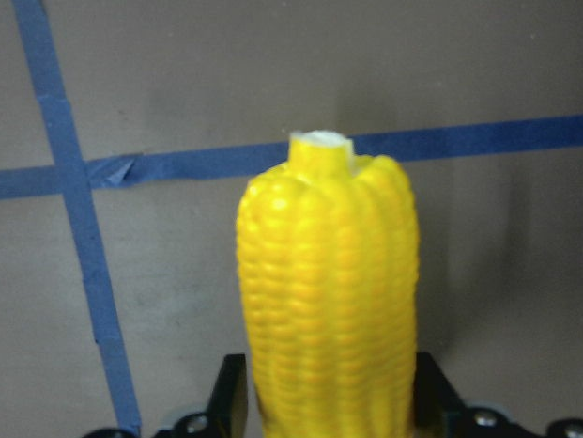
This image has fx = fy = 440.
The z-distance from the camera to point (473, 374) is 16.2 cm.
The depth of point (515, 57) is 13.2 cm.
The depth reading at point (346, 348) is 10.9 cm.
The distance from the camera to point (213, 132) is 14.2 cm.
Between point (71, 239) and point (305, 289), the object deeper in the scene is point (71, 239).
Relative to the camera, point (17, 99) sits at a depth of 14.1 cm.
